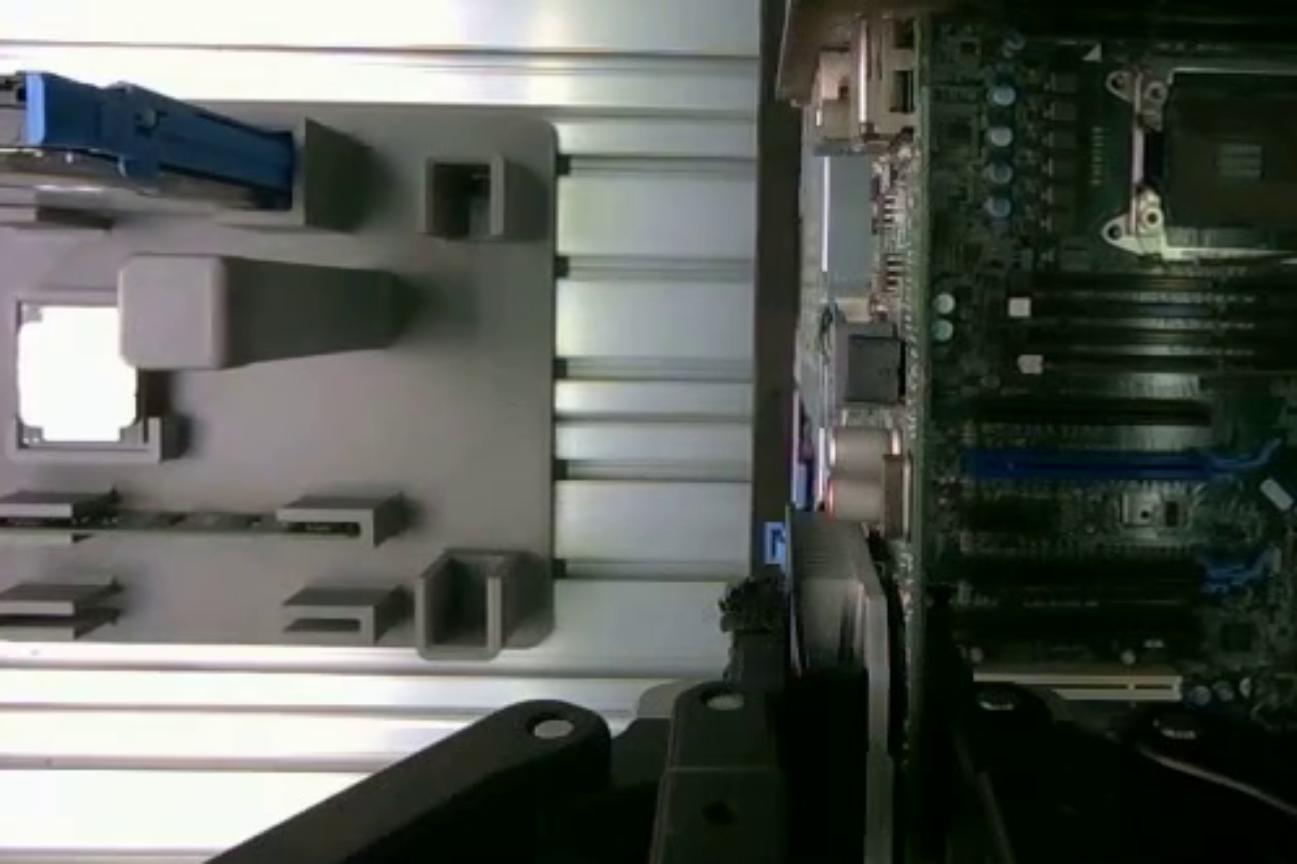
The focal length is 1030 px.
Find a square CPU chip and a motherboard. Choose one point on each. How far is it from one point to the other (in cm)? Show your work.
Square CPU chip: pixel (1240, 131), depth ~ 38.3 cm
Motherboard: pixel (1246, 189), depth ~ 38.4 cm
Difference across the image ~ 2.2 cm
Depth difference = 38.4 - 38.3 = 0.1 cm
Straight-line distance = sqrt(difference across the image**2 + depth difference**2) = sqrt(2.2**2 + 0.1**2) = 2.2 cm
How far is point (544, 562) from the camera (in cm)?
40.2
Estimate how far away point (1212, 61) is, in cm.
38.3
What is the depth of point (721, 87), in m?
0.399
